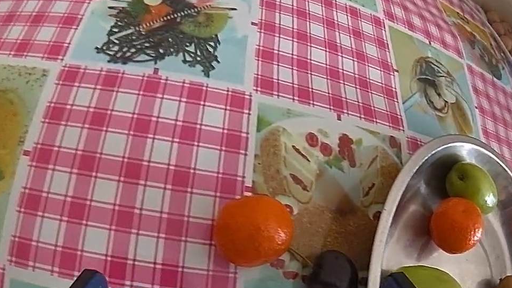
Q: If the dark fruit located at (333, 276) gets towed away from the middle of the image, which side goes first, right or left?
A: right
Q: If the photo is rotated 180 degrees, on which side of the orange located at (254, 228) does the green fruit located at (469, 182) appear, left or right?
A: left
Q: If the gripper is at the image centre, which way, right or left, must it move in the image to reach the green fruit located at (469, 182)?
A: right
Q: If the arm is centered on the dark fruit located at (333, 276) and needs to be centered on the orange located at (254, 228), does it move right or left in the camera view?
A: left
